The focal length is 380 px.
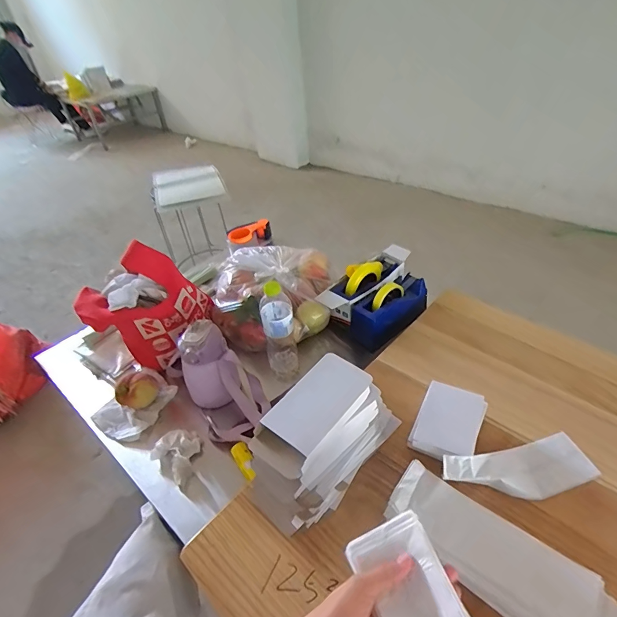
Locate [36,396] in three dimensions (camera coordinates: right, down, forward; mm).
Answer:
(-1108, 360, 1567)

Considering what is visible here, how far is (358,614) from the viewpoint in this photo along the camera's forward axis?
1.149ft

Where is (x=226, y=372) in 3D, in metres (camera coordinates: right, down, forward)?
(-0.164, 0.128, 0.770)

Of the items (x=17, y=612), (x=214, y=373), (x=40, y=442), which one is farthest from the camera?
(x=40, y=442)

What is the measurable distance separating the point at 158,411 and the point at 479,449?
0.624 metres

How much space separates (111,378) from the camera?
3.077 ft

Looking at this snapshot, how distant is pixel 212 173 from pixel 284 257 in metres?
1.198

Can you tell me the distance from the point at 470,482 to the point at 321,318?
46.7cm

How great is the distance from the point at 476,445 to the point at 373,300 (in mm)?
375

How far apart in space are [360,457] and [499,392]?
34.1 cm

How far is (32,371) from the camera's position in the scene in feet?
5.294

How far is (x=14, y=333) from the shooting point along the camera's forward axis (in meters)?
1.689

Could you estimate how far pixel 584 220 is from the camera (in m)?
2.163

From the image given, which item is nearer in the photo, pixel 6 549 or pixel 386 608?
pixel 386 608

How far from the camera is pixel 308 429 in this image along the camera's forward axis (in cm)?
50.3

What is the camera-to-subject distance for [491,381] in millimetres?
767

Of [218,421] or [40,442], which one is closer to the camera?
[218,421]

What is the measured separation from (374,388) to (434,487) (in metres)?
0.171

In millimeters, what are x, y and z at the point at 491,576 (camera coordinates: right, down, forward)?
(231, 338, 485)

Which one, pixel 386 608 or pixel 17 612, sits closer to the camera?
pixel 386 608

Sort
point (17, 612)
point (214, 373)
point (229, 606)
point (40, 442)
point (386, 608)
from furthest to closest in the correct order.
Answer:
point (40, 442), point (17, 612), point (214, 373), point (229, 606), point (386, 608)

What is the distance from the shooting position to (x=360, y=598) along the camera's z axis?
35.6cm

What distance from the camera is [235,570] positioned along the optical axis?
0.527 meters
